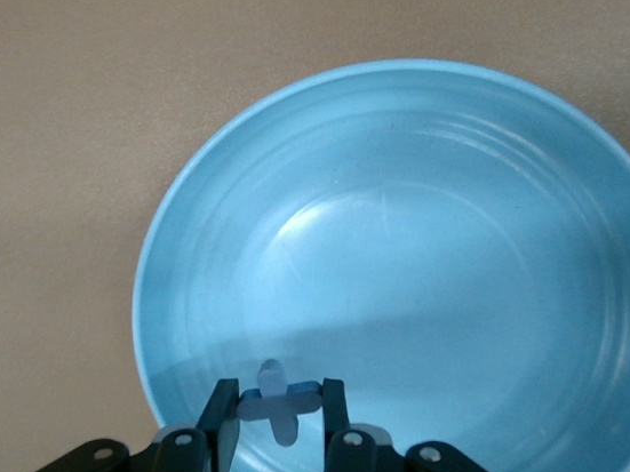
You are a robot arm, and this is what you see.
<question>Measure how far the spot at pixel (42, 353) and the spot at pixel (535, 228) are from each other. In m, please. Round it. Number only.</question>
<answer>0.22</answer>
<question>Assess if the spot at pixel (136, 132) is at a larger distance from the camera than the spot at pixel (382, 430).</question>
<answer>yes</answer>
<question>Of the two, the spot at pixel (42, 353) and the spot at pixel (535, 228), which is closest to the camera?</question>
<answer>spot at pixel (535, 228)</answer>
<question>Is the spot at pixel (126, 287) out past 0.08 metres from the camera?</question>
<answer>yes</answer>
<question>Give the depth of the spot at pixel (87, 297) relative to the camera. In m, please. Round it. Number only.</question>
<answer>0.20</answer>
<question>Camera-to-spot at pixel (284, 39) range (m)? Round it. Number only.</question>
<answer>0.17</answer>
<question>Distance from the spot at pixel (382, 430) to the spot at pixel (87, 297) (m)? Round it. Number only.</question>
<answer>0.14</answer>
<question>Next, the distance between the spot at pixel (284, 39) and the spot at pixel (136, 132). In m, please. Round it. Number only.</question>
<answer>0.07</answer>
